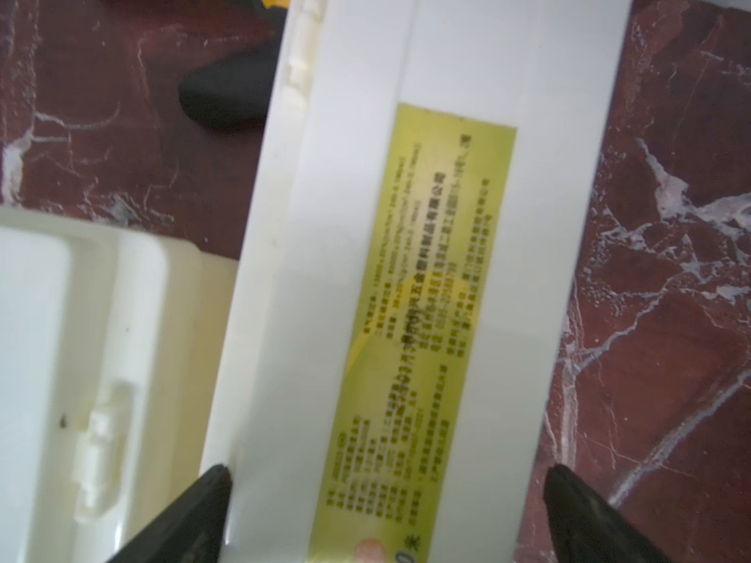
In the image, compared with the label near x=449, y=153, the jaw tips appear lower.
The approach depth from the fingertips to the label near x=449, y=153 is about 26 millimetres.
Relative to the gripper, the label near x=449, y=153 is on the right.
